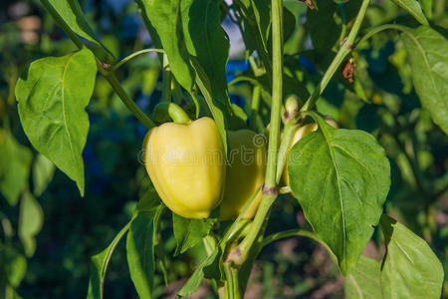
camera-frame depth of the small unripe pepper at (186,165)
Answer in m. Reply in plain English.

From where the picture was taken, the small unripe pepper at (186,165) is about 0.646 m away.

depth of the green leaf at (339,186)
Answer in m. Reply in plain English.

From where the picture was taken, the green leaf at (339,186) is about 0.614 m away.

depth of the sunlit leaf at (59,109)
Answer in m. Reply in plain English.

From where the picture was taken, the sunlit leaf at (59,109) is about 0.614 m away.

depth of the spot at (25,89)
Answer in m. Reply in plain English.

From where the picture was taken, the spot at (25,89) is about 0.618 m away.

